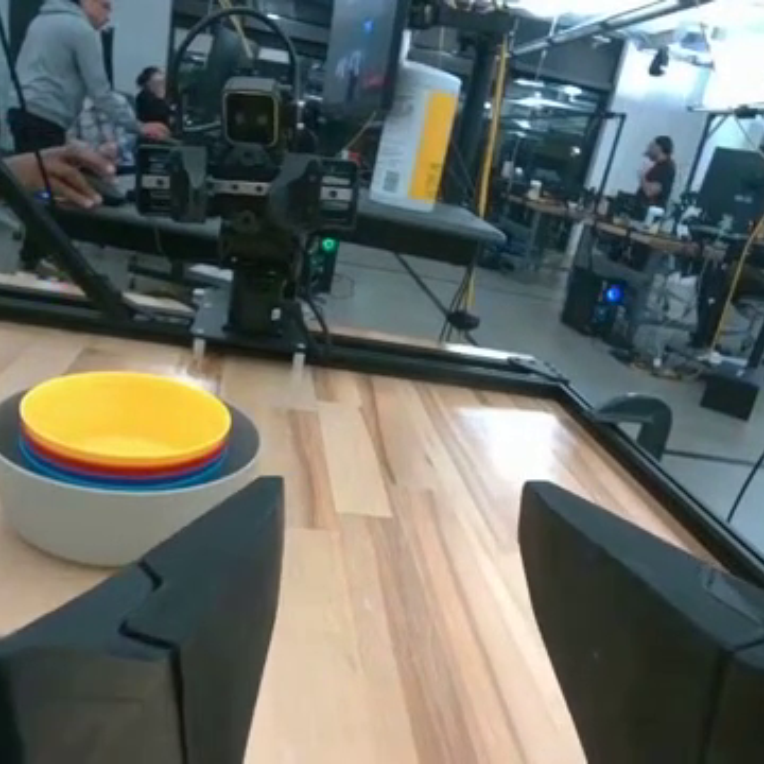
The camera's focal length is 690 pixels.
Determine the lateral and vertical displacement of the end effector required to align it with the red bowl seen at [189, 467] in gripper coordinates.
To center the red bowl seen at [189, 467] on the tool axis, the gripper moves 3.8 in to the left and 4.5 in down.
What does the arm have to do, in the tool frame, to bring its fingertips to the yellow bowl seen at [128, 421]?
Shift 5.9 in to the left, 4.5 in down and 11.6 in forward.
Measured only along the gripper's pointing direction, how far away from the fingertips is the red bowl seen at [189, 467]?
Looks like 9.2 in.
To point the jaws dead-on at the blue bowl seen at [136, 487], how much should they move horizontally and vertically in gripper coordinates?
The in-plane displacement from the gripper axis to the blue bowl seen at [136, 487] amounts to 4.8 in to the left and 4.6 in down.
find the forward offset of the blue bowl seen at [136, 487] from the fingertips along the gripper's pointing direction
It's 8.6 in.
